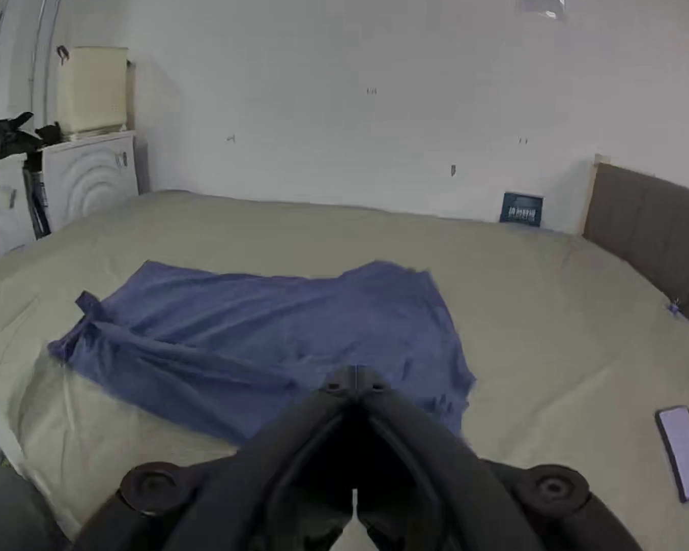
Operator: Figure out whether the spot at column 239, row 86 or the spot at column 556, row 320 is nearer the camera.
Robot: the spot at column 556, row 320
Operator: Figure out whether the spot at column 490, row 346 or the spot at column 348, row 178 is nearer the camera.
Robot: the spot at column 490, row 346
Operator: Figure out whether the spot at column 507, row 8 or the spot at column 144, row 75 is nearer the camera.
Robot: the spot at column 507, row 8
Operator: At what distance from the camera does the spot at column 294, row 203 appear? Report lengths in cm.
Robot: approximately 112.8 centimetres
